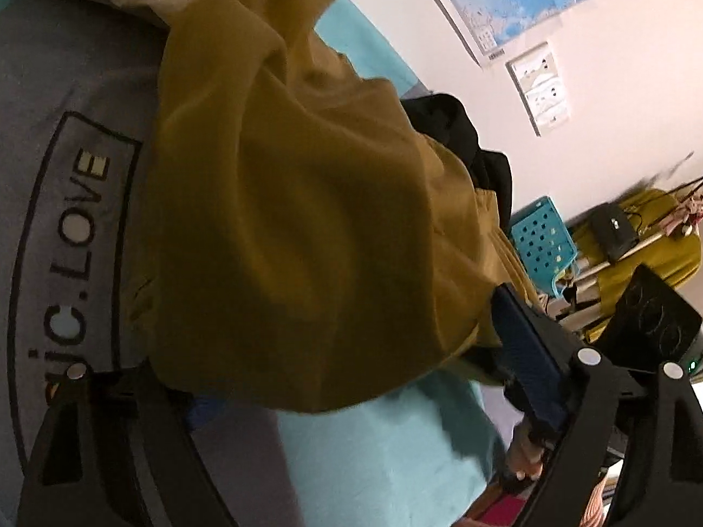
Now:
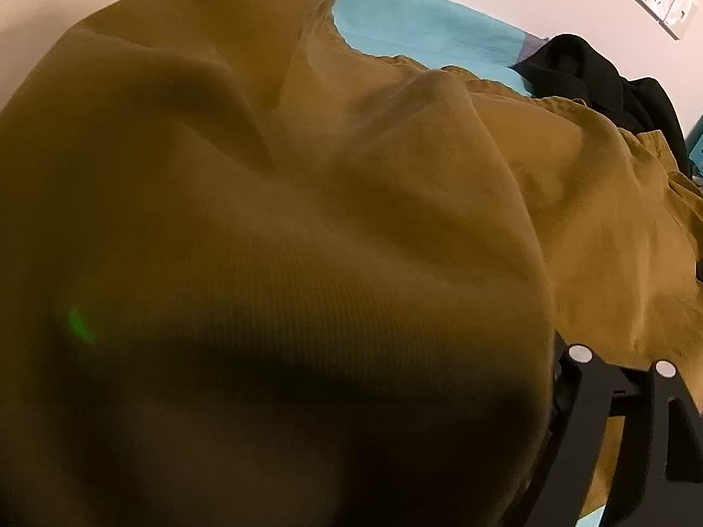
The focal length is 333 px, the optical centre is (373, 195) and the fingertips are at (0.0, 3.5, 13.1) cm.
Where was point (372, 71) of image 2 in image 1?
[332, 59]
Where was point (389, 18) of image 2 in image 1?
[331, 20]
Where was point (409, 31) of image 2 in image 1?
[340, 38]
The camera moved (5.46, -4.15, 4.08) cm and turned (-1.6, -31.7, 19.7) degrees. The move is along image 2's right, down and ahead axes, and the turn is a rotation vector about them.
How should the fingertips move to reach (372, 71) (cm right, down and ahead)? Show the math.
In image 1: (332, 59)
Lens distortion: too large to triangulate
Estimated depth ≈ 15.0 cm
Right of the camera ≈ 0.0 cm
Down from the camera ≈ -5.9 cm
From the fingertips = (right, down, depth) - fingertips = (0.0, -5.9, 15.0) - (0.0, 3.5, 13.1) = (0.0, -9.4, 1.9) cm
Between the fingers? no
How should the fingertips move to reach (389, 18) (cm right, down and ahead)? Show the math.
In image 1: (331, 20)
Lens distortion: too large to triangulate
Estimated depth ≈ 28.9 cm
Right of the camera ≈ 1.6 cm
Down from the camera ≈ -17.2 cm
From the fingertips = (right, down, depth) - fingertips = (1.6, -17.2, 28.9) - (0.0, 3.5, 13.1) = (1.6, -20.7, 15.8) cm
Between the fingers? no
